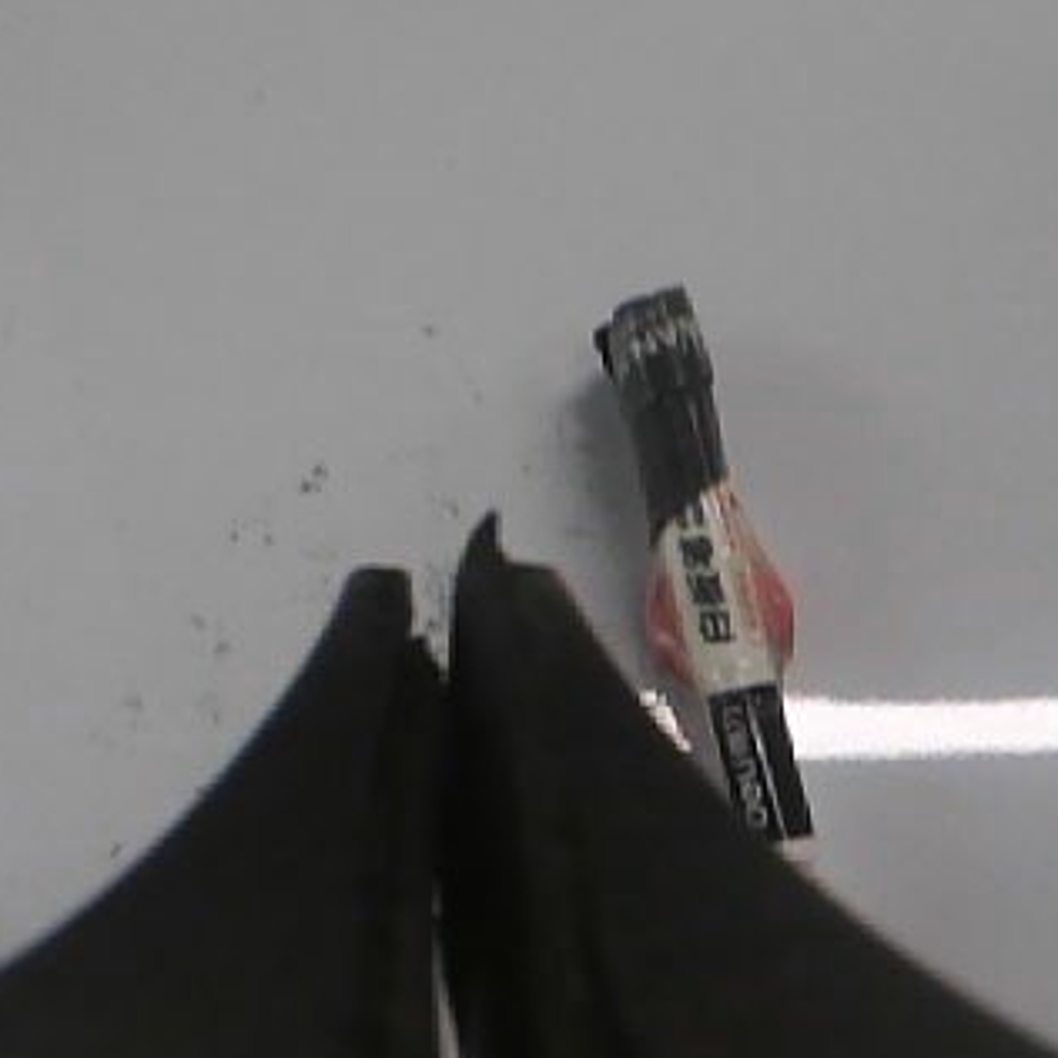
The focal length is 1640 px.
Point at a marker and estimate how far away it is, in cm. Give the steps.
Location: (714, 594)
Edges: (645, 607), (772, 564)
Span in pixels = √((772 - 645)² + (607 - 564)²) = 134 px
Real span ≈ 2.7 cm
Distance = focal length · real span / span in pixels = 1640 · 2.7 / 134 = 33.0 cm
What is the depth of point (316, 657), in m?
0.107
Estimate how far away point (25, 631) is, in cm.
34.6
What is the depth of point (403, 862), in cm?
8.4
